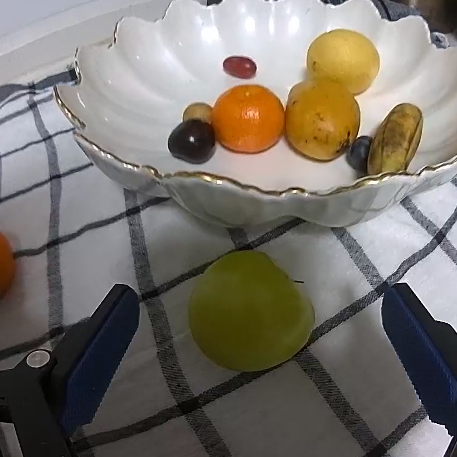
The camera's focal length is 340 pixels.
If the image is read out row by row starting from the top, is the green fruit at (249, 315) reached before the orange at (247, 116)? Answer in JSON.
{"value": "no"}
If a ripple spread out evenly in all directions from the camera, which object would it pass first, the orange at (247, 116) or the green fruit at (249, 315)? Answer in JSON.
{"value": "the green fruit"}
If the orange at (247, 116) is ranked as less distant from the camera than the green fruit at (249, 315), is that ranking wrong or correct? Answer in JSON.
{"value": "wrong"}
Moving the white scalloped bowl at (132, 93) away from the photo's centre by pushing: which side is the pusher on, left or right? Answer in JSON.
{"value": "right"}
